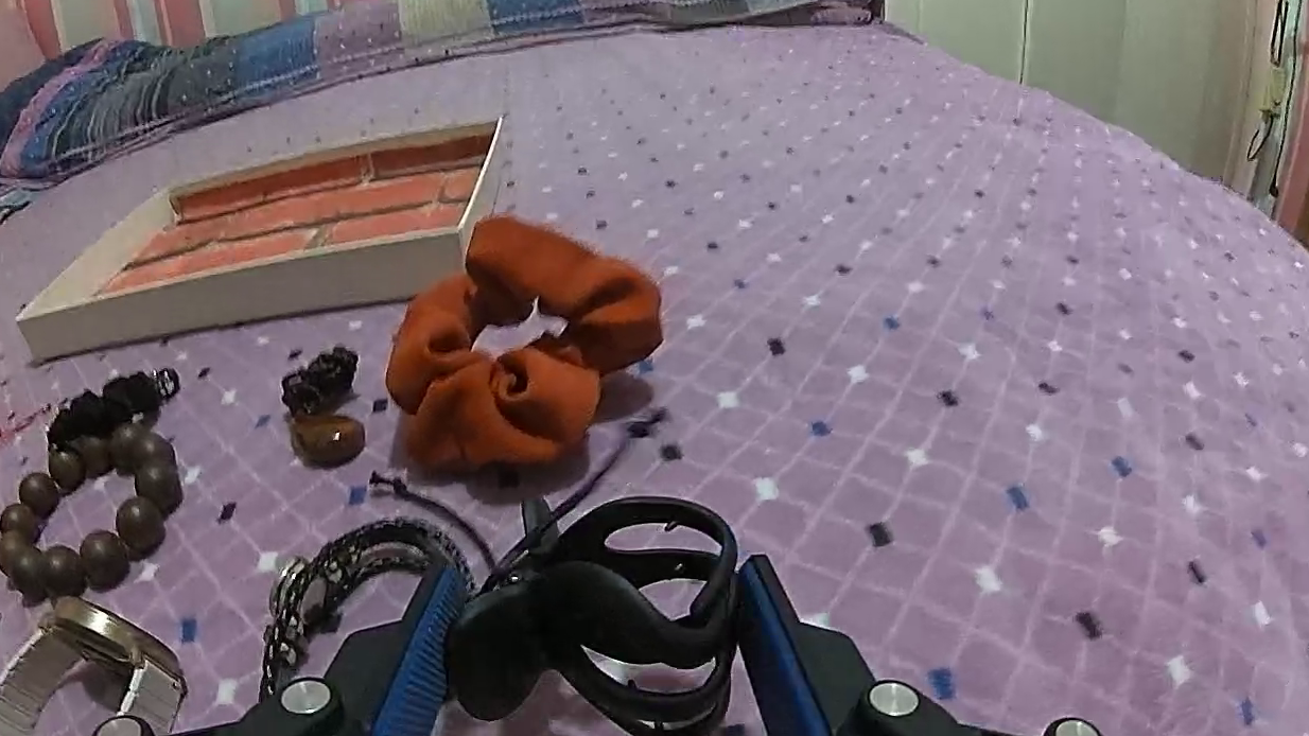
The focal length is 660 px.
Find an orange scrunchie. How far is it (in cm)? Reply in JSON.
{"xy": [476, 408], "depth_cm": 19.1}
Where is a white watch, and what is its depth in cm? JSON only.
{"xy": [75, 628], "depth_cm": 13.1}
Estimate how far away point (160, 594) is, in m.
0.177
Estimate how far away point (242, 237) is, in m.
0.430
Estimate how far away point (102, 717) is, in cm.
14.1
